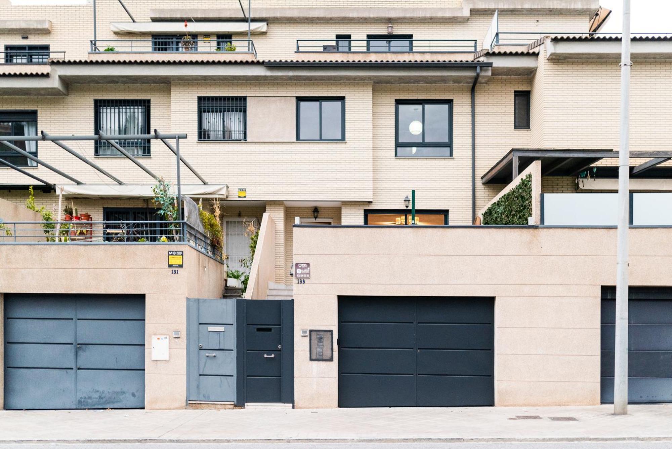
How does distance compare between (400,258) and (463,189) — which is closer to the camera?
(400,258)

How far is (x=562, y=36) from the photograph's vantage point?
1670 cm

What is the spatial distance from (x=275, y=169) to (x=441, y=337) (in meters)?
7.25

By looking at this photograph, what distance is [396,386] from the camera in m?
12.5

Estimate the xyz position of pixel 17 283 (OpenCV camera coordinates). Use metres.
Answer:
(-6.60, 1.21, 12.55)

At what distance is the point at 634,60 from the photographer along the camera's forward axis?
54.9ft

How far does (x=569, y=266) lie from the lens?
12.3 m

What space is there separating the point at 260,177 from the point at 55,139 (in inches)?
240

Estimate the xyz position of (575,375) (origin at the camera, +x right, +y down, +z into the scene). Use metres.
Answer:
(4.83, 3.05, 12.20)

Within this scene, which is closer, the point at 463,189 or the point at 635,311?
the point at 635,311

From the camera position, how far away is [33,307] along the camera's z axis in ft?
42.0

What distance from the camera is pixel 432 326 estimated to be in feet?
41.3

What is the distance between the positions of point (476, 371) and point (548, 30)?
42.2 feet

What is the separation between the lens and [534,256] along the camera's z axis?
12289 mm

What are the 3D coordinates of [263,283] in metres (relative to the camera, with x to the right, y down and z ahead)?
(-1.78, 1.44, 14.87)

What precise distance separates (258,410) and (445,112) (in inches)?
399

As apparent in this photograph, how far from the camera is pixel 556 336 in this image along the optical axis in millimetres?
12266

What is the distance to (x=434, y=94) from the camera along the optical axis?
17.6 metres

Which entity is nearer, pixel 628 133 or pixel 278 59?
pixel 628 133

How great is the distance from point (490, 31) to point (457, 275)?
378 inches

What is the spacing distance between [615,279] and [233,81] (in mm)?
11310
